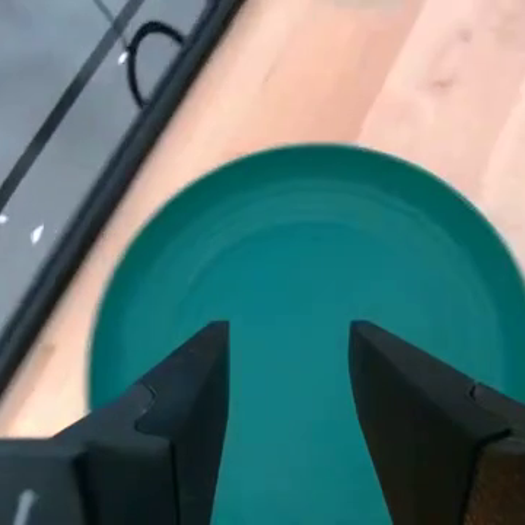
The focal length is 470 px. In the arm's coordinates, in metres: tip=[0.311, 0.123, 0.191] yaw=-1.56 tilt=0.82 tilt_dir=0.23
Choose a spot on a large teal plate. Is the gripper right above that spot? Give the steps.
Large teal plate: pixel (321, 238)
Going straight down, the gripper lands at: (338, 433)
Offset right in the image ≈ 0.000 m
Offset up in the image ≈ 0.121 m
Image right, in the arm's axes = (cos(yaw), sin(yaw)) = (cos(-1.56), sin(-1.56)) = (0.011, -1.000)
Image up, in the arm's axes = (-sin(yaw), cos(yaw)) = (1.000, 0.011)
Move = offset right * image right + offset up * image up = 0.000 * (0.011, -1.000) + 0.121 * (1.000, 0.011) = (0.121, 0.001) m
Goal = tip + move = (0.311, 0.123) + (0.121, 0.001) = (0.432, 0.124) m
Length of the move = sqrt(0.121^2 + 0.001^2) = 0.121 m
Lined up (within 0.02 m)? 0.121 >= 0.02, so no
